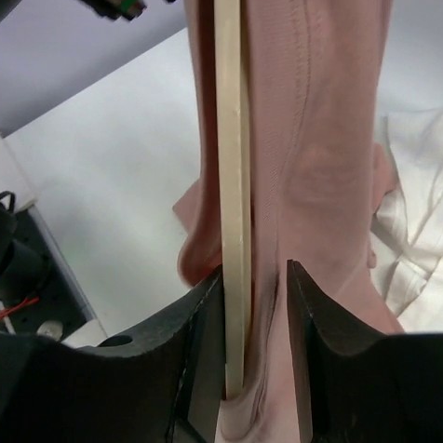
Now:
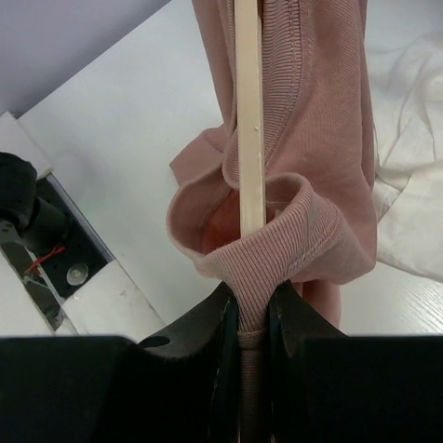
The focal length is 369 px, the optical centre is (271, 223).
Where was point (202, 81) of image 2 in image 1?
hidden
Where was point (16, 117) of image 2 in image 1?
[2, 136]
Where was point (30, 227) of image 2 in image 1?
[1, 273]
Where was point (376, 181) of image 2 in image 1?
[401, 261]
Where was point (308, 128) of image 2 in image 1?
hidden
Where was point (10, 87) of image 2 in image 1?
[1, 103]
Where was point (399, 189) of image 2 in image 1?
[428, 271]
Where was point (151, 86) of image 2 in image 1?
[156, 117]
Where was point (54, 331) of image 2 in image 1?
hidden
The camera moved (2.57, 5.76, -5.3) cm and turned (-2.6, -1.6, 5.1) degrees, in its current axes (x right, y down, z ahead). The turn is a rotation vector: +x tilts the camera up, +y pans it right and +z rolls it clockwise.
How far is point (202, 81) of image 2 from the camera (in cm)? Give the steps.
In image 1: hidden, so can't triangulate
Depth by eye ≈ 58.3 cm
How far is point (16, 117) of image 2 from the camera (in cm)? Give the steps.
In image 1: (2, 136)
Lens distortion: too large to triangulate
Depth by eye ≈ 65.1 cm
